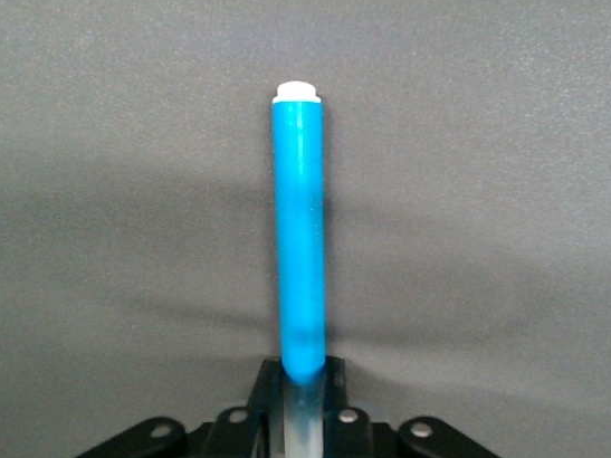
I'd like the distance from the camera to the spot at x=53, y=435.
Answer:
17.0 cm from the camera.
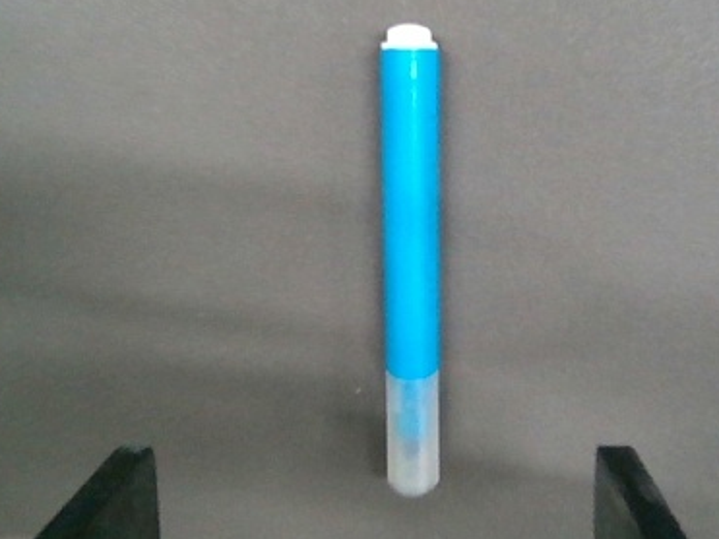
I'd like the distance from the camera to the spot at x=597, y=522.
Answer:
14.8 cm from the camera.
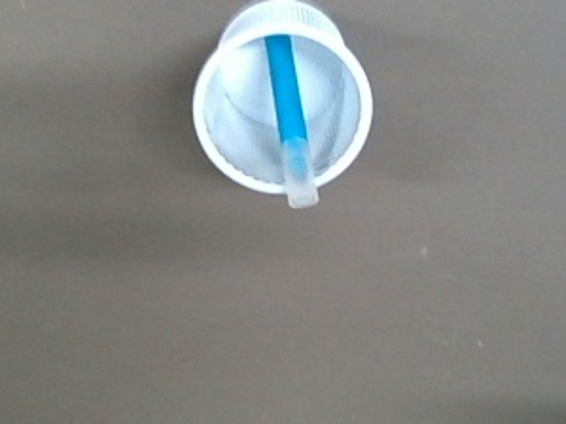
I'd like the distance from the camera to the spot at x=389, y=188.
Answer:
49.9 cm from the camera.
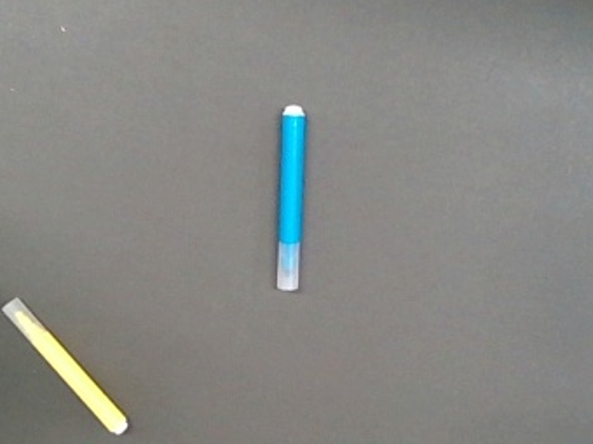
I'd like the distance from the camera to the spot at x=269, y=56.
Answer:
49.7 cm from the camera.
